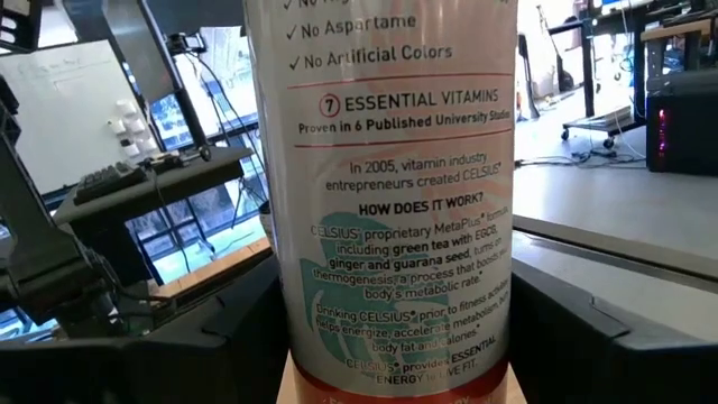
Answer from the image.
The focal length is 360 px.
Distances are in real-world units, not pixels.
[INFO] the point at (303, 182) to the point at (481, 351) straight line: 53 mm.
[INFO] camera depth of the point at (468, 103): 67 mm.
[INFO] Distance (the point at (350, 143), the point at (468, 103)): 23 mm.
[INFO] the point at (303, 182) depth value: 73 mm.
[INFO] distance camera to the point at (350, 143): 67 mm.
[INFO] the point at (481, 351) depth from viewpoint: 78 mm.
